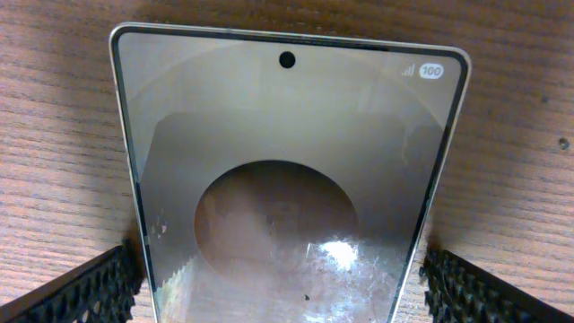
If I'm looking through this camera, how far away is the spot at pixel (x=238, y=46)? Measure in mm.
64 mm
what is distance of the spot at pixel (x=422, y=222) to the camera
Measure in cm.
8.2 cm
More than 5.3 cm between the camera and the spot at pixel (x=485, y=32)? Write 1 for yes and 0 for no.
1
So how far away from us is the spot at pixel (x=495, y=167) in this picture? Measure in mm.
82 mm
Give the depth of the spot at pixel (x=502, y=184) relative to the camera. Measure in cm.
8.4 cm
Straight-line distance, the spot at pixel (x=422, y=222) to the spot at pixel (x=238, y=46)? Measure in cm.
6.7 cm
